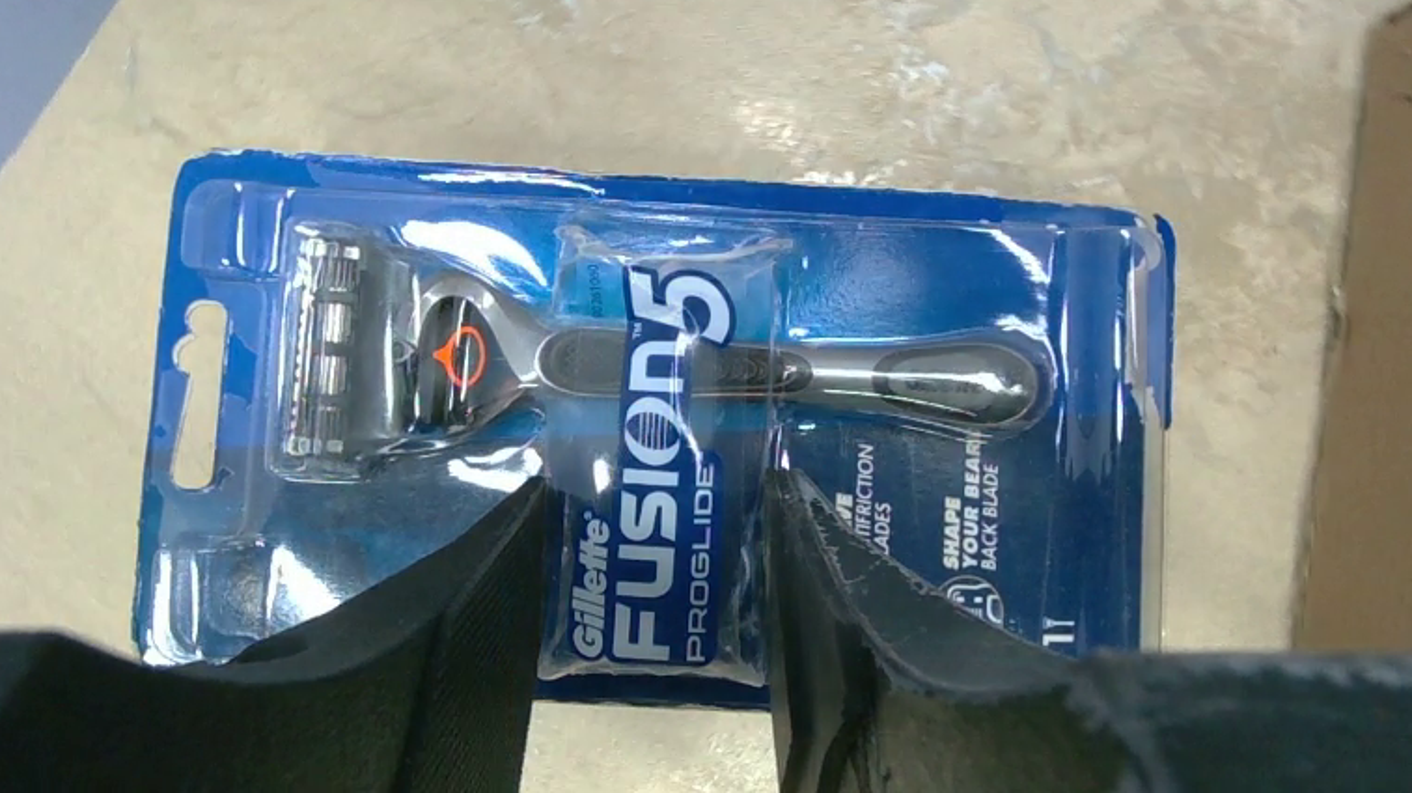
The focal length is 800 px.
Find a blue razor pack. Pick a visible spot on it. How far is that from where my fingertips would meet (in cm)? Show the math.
Where the fingertips would meet: pixel (668, 484), depth ≈ 14.8 cm
Blue razor pack: pixel (636, 336), depth ≈ 13.8 cm
Ahead = object depth − fingertip depth = 13.8 − 14.8 = -1.0 cm
Right of the fingertips ≈ -0.5 cm
Down from the fingertips ≈ -2.7 cm
Distance = √(ahead² + right² + down²) = √((-1.0)² + (-0.5)² + (-2.7)²) = 2.9 cm
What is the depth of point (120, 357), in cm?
23.1
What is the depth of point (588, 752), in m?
0.21
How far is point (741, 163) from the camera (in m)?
0.22
